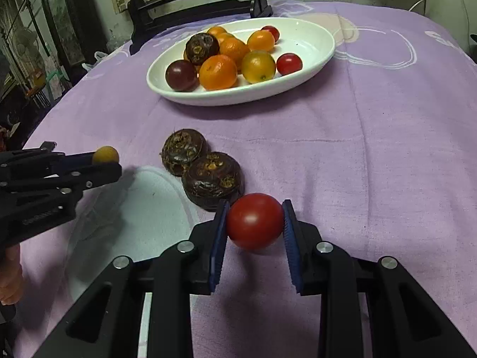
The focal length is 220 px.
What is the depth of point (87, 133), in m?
0.254
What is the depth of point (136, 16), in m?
0.448
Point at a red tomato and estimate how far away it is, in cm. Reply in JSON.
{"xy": [254, 221], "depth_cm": 9.9}
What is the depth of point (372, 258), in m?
0.107
